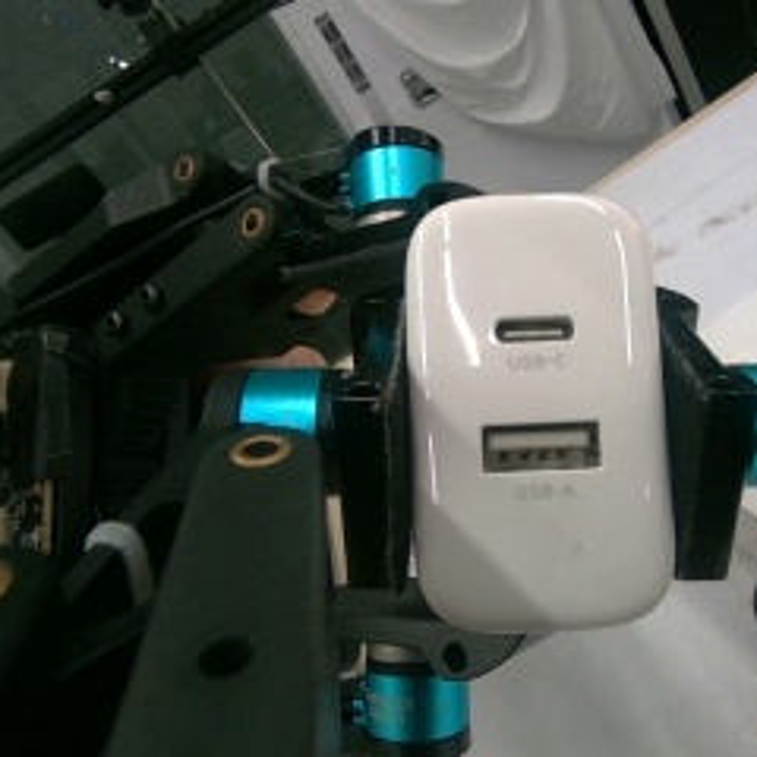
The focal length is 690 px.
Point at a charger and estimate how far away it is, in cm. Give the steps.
Location: (544, 414)
Opposite edges: (530, 197), (547, 629)
Apparent size = √((547 − 530)² + (629 − 197)²) = 432 px
Physical size ≈ 5.3 cm
Depth = focal length × physical size ÷ apparent size = 690 × 5.3 ÷ 432 = 8.5 cm
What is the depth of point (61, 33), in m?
1.673
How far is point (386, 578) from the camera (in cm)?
8.4
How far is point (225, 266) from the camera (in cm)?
11.7
